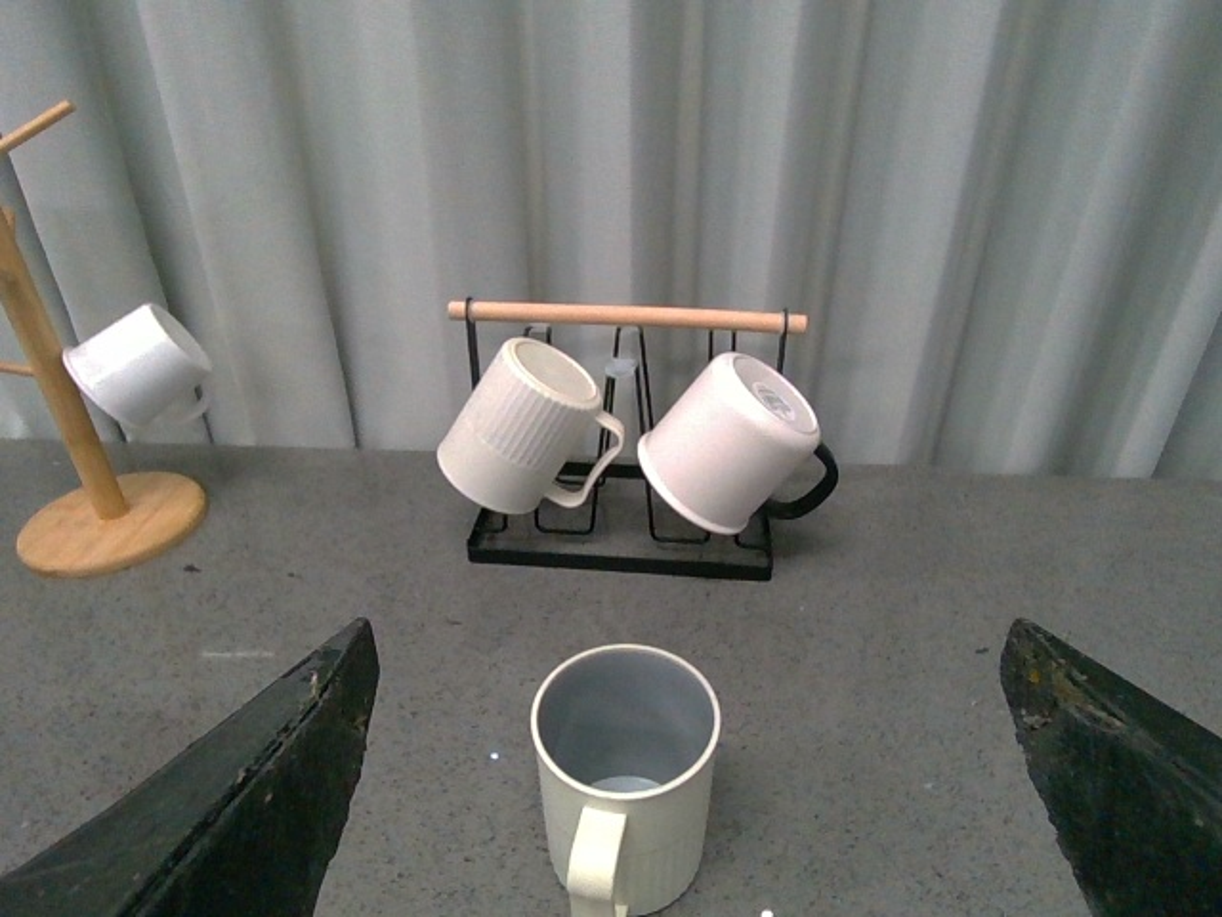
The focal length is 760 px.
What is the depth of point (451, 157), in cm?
57.8
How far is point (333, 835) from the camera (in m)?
0.087
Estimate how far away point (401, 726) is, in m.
0.440
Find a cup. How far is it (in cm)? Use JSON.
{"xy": [625, 721], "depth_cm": 38.6}
